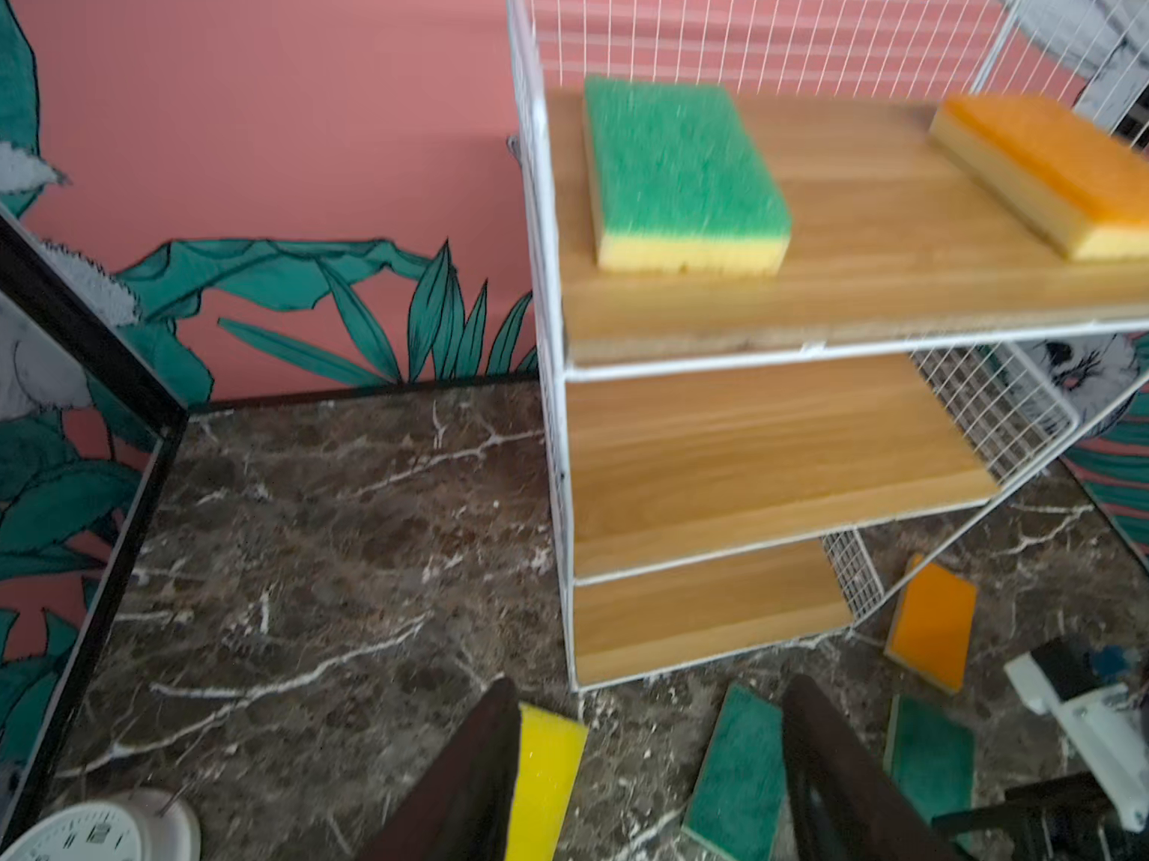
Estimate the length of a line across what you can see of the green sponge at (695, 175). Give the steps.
Real size: about 6.9 cm
Edges: (590, 174), (770, 177)
Size in pixels = sqrt((770 - 590)^2 + (177 - 174)^2) = 180 px
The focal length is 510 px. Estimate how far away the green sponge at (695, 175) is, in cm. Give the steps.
Depth = focal length * real size / size in pixels = 510 * 6.9 / 180 = 19.6 cm
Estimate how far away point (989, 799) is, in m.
0.46
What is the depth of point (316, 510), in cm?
56.2
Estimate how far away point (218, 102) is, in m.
0.43
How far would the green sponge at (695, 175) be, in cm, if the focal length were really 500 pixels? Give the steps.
Depth = focal length * real size / size in pixels = 500 * 6.9 / 180 = 19.2 cm
